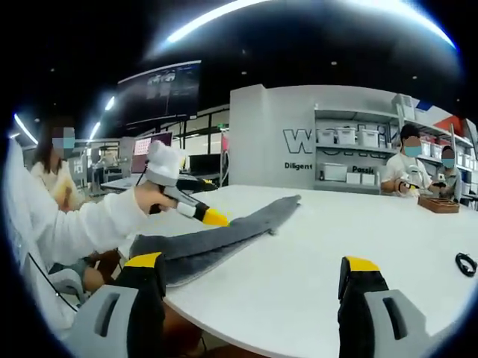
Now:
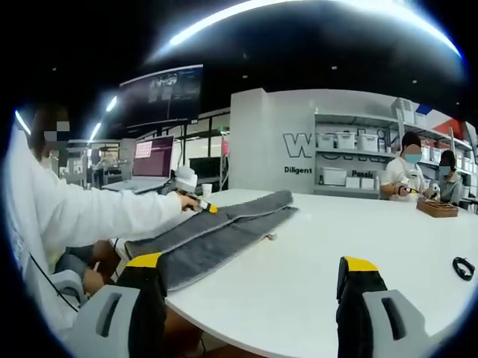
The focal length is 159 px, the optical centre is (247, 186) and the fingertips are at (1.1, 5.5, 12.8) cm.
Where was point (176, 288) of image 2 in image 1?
[175, 286]
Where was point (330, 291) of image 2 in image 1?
[332, 291]
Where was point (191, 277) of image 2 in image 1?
[190, 275]
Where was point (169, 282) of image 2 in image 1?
[168, 280]
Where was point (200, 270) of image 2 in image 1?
[199, 268]
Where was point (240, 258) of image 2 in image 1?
[240, 255]
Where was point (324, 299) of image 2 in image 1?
[326, 299]
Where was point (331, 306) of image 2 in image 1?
[333, 306]
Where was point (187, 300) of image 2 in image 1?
[186, 299]
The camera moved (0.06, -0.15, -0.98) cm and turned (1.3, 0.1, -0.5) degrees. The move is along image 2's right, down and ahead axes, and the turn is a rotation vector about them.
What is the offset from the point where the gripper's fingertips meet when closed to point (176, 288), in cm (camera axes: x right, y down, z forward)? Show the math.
Match in image 1: (175, 286)
Lens distortion: too large to triangulate
Estimated depth ≈ 21.0 cm
Right of the camera ≈ -12.2 cm
Down from the camera ≈ 17.7 cm
From the fingertips = (right, down, depth) − fingertips = (-12.2, 17.7, 21.0) − (1.1, 5.5, 12.8) = (-13.3, 12.2, 8.2) cm
Between the fingers? no
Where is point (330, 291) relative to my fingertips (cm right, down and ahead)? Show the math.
Match in image 1: (332, 291)
Lens distortion: too large to triangulate
Estimated depth ≈ 20.4 cm
Right of the camera ≈ 14.6 cm
Down from the camera ≈ 18.7 cm
From the fingertips = (right, down, depth) − fingertips = (14.6, 18.7, 20.4) − (1.1, 5.5, 12.8) = (13.5, 13.2, 7.6) cm
Between the fingers? no
